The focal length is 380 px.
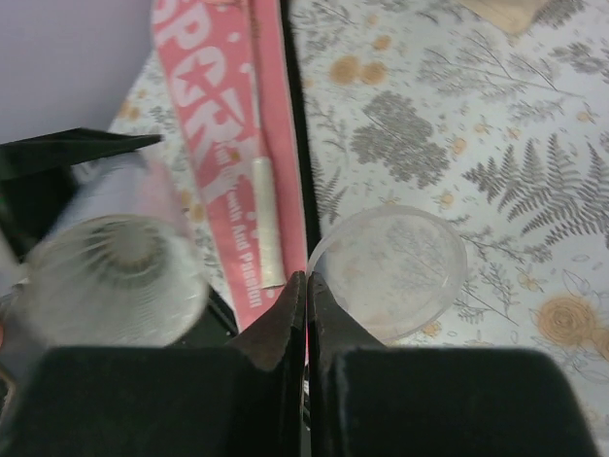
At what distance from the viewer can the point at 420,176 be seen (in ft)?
1.353

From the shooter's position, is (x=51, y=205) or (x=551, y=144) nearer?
(x=51, y=205)

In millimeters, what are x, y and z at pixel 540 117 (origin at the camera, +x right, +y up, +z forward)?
(229, 108, 364)

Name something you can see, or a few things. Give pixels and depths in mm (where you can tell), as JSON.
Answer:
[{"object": "clear round lid", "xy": [393, 272]}, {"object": "shuttlecock", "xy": [117, 272], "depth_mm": 179}, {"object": "pink SPORT case", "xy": [214, 102], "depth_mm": 545}]

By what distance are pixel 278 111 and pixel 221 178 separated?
0.380 feet

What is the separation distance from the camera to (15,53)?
0.592 metres

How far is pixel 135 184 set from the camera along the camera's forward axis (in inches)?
8.01

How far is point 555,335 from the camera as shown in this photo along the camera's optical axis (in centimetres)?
33.1

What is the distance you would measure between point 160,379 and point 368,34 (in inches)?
20.27

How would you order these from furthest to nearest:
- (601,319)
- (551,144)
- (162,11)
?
(162,11), (551,144), (601,319)

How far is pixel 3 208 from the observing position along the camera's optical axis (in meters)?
0.259

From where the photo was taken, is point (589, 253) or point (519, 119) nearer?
point (589, 253)

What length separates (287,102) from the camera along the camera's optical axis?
0.494 m

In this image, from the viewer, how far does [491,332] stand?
356 millimetres

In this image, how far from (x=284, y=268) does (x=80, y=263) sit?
30.6cm

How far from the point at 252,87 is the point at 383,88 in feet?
0.582

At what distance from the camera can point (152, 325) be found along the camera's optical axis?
169 mm

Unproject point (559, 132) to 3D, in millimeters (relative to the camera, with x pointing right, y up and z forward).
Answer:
(242, 91, 354)
